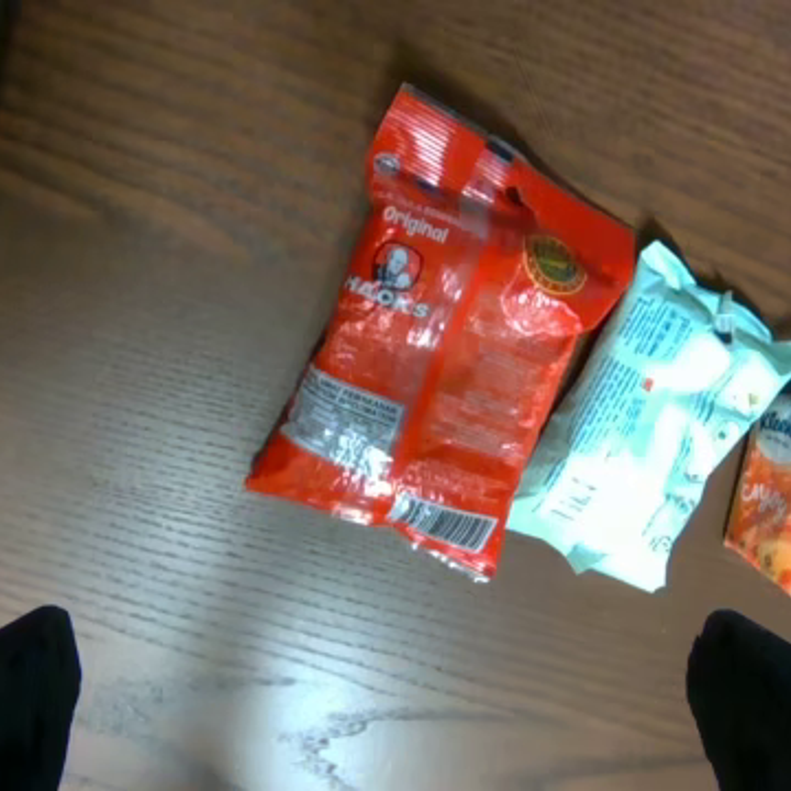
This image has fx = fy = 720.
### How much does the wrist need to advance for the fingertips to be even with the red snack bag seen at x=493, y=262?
About 0.182 m, forward only.

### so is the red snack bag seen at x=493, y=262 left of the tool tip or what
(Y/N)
N

